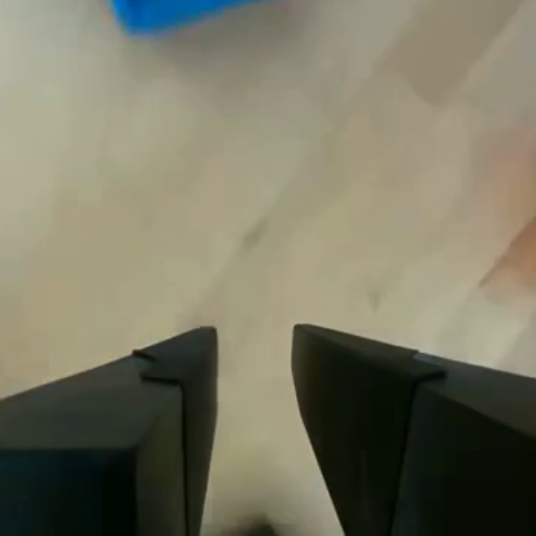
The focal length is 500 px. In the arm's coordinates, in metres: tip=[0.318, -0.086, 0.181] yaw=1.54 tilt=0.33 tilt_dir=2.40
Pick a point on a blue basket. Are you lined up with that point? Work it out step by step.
Blue basket: pixel (150, 9)
Where the gripper would land: (148, 264)
Error right in the image ~ -0.006 m
Error up in the image ~ 0.125 m
Image right, in the arm's axes = (cos(yaw), sin(yaw)) = (cos(1.54), sin(1.54)) = (0.031, 1.000)
Image up, in the arm's axes = (-sin(yaw), cos(yaw)) = (-1.000, 0.031)
Move = error right * image right + error up * image up = -0.006 * (0.031, 1.000) + 0.125 * (-1.000, 0.031) = (-0.125, -0.002) m
Target = tip + move = (0.318, -0.086) + (-0.125, -0.002) = (0.193, -0.088) m
Distance to move = sqrt((-0.125)**2 + (-0.002)**2) = 0.125 m
Lined up (within 0.02 m)? 0.125 >= 0.02, so no
